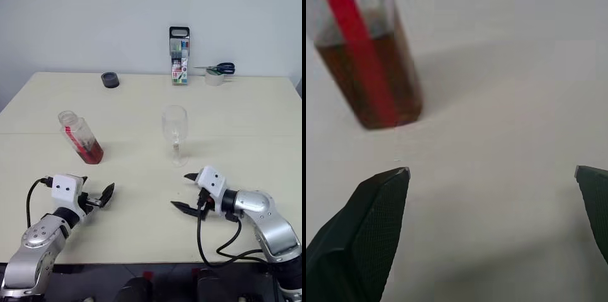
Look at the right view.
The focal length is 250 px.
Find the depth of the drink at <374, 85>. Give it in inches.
5.9 in.

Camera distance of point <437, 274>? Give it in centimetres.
Looks like 9.6 cm.

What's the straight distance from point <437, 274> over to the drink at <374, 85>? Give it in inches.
Close to 4.3 in.

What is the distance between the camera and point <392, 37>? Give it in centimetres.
Its depth is about 13.4 cm.

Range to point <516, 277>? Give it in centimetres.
9.8 cm.

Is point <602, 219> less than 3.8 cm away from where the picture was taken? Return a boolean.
False

